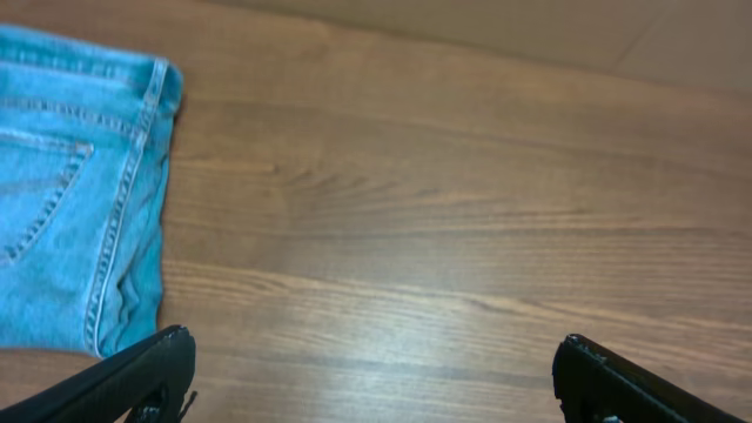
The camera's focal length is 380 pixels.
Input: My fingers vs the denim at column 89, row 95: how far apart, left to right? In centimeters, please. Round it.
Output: I'd say 28 centimeters left.
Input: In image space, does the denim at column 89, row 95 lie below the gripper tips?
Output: No.
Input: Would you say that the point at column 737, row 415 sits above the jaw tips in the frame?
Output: No.
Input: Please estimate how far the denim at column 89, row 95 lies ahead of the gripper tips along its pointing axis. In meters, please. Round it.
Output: Around 0.31 meters forward.
